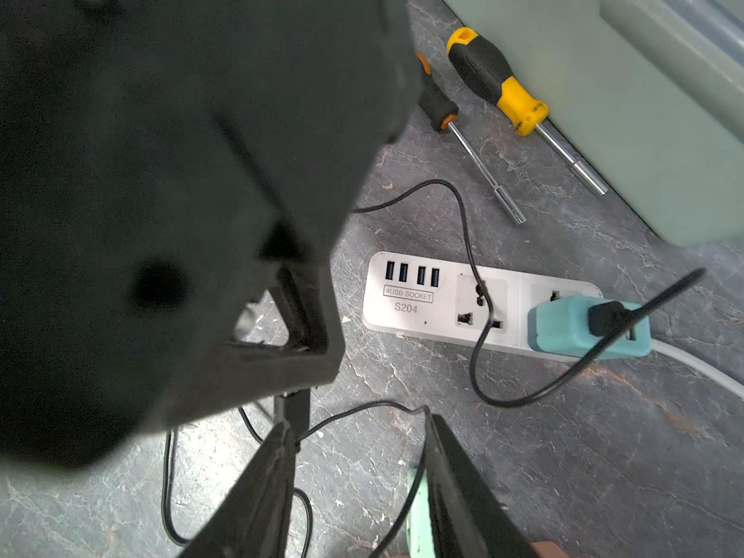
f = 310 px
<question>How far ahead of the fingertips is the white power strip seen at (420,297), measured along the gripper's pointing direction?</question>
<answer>About 11.9 centimeters, forward only.</answer>
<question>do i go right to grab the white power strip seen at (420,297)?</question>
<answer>yes</answer>
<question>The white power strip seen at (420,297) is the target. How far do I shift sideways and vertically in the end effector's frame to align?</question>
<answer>The alignment correction needed for the white power strip seen at (420,297) in the tool frame is 4.2 centimeters right and 2.1 centimeters down.</answer>
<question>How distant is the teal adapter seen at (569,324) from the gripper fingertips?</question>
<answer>Around 13.5 centimeters to the teal adapter seen at (569,324).</answer>
